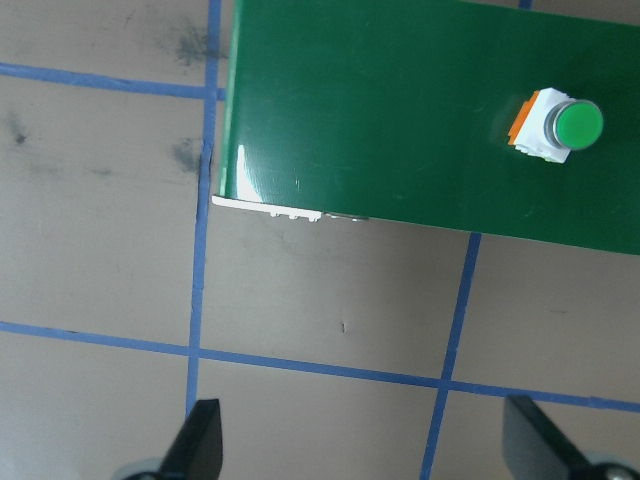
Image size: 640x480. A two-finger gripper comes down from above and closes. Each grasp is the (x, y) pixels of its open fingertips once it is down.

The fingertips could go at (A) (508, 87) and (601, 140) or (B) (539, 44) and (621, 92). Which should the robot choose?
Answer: A

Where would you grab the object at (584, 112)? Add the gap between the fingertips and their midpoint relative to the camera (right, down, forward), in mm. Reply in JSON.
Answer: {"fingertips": [[506, 107], [589, 148]], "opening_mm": 62, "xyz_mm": [146, -72, 303]}

